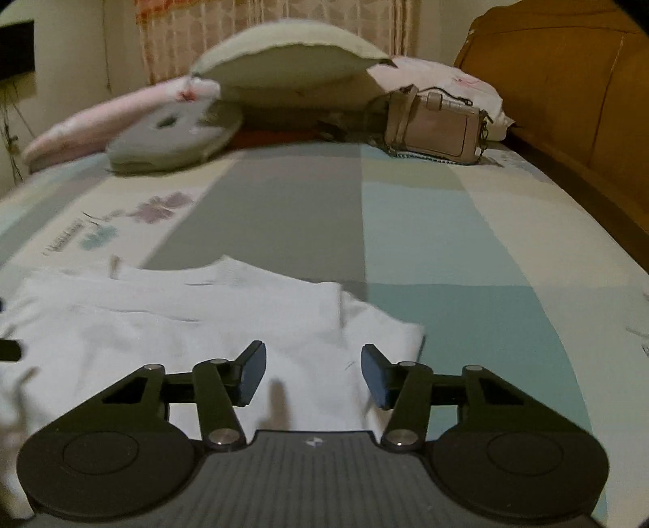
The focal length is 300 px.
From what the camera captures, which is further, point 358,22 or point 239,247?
point 358,22

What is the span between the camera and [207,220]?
0.37 metres

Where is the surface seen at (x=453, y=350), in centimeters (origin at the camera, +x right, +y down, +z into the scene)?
(10.2, 5.2, 20.2)

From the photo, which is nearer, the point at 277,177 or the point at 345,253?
the point at 345,253

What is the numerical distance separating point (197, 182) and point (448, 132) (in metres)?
0.50

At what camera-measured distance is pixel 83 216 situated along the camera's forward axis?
423 mm

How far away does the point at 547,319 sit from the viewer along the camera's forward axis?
0.21 meters

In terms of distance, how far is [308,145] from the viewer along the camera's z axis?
60.4cm

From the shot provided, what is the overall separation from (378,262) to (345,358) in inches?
5.10

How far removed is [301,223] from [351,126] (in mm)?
441

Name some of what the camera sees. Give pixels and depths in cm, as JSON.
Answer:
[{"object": "pink quilt", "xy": [101, 118], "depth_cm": 73.0}, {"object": "shirt", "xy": [182, 337], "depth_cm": 19.9}, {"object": "beige handbag", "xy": [434, 126], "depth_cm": 53.4}]

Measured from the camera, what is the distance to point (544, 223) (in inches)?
13.84

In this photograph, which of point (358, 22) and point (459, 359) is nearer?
point (459, 359)

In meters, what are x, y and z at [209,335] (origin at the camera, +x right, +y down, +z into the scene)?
(-0.074, 0.039, 0.202)

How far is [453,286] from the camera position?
25.6cm

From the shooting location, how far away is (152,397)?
2.73 inches

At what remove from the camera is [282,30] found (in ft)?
1.57

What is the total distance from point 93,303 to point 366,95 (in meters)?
0.70
